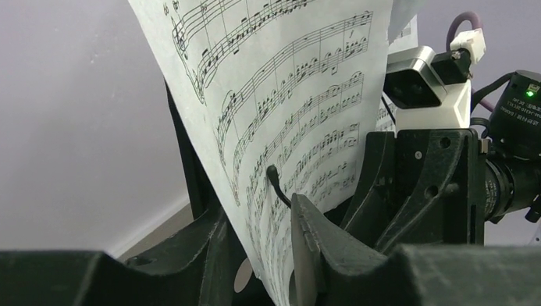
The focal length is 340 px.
[request] Is it the spot at pixel column 145, row 70 or the spot at pixel column 215, row 155 that's closer to the camera? Reply in plain English.
[reply] I'd say the spot at pixel column 215, row 155.
[request] depth of the spot at pixel column 411, row 112
Reply in plain English.
[reply] Roughly 262 millimetres.
[request] Less than 60 millimetres between the lens and the spot at pixel column 190, row 62?
[reply] no
[request] Compare the depth of the spot at pixel column 189, row 103 and the spot at pixel column 371, row 194; which is closer to the camera? Reply in plain English.
[reply] Pretty sure it's the spot at pixel column 189, row 103.
[request] How far back from the lens is the spot at pixel column 409, row 159? Reply in plain English.
[reply] 253 millimetres or so.
